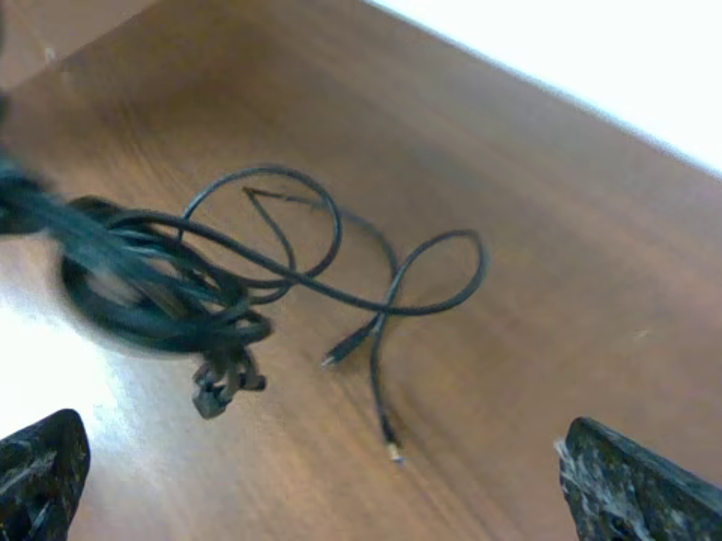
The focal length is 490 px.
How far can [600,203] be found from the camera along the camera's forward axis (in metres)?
0.500

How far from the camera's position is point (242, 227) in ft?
1.801

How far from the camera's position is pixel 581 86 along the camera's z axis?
1.828ft

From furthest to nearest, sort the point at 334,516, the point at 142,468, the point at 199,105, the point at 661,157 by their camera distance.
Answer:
the point at 199,105 > the point at 661,157 > the point at 142,468 > the point at 334,516

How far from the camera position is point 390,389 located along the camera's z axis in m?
0.429

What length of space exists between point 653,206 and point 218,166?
0.484m

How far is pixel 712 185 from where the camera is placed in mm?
492

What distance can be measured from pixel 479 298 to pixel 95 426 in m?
0.382

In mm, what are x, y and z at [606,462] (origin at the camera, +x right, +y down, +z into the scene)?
(42, 33, 85)

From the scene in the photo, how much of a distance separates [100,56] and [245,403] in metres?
0.689

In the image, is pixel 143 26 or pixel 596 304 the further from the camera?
pixel 143 26

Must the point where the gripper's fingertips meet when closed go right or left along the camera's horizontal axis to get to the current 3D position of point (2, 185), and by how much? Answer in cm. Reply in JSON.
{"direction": "left", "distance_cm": 10.2}

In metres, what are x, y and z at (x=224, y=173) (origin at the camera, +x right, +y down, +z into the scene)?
(-0.171, -0.121, 0.600)

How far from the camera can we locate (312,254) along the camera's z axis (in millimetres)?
515

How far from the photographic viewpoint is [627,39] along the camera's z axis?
0.482m

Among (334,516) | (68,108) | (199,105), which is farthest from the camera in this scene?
(68,108)

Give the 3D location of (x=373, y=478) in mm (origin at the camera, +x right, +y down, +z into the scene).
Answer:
(10, 167, 392)

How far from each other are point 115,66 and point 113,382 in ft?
1.837

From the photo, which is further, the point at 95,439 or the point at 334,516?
the point at 95,439

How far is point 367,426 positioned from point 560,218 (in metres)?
0.278

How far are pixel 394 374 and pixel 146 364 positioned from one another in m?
0.246

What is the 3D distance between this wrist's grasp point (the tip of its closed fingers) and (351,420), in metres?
0.338

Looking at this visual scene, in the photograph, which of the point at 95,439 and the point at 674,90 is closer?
the point at 95,439

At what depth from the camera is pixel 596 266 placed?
46.4 centimetres

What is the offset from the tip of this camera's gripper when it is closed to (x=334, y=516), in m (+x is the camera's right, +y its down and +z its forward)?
(-0.015, 0.158, 0.286)

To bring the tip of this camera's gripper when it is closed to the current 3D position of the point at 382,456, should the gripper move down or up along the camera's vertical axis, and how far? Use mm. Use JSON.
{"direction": "down", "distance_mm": 117}

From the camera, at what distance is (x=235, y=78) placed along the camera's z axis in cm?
70.0
